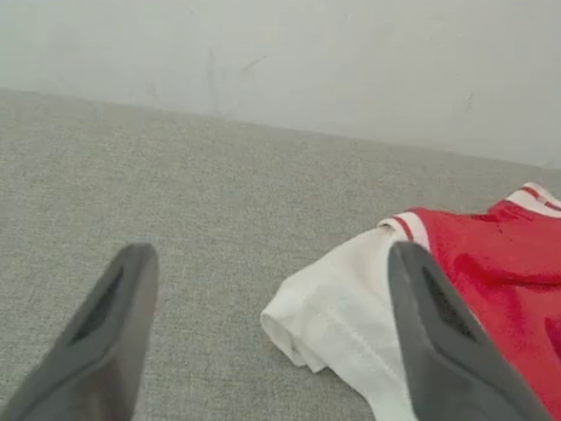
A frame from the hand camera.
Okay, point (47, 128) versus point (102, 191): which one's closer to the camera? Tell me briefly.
Point (102, 191).
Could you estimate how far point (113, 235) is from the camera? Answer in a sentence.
It's about 0.299 m away.
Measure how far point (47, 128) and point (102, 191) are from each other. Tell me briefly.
Approximately 0.092 m.
